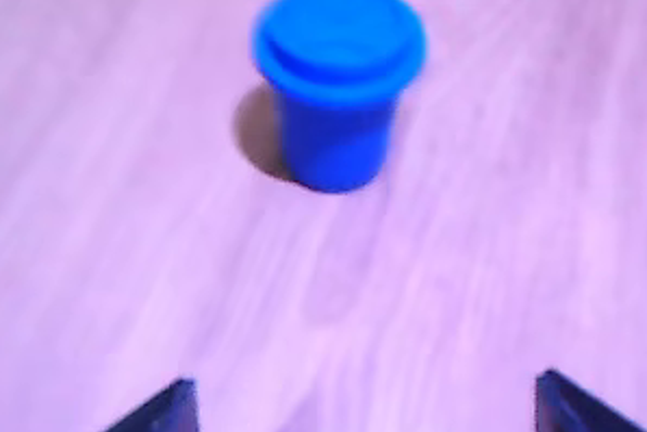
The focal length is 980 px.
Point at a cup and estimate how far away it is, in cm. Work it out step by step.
Position in the image: (339, 40)
Edge pixels: (255, 52), (396, 107)
Size in pixels = √((396 − 255)² + (107 − 52)²) = 151 px
Actual size ≈ 3.2 cm
Distance = focal length × actual size ÷ size in pixels = 980 × 3.2 ÷ 151 = 20.8 cm
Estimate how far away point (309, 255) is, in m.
0.215
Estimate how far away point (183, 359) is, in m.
0.197
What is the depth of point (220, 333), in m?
0.201
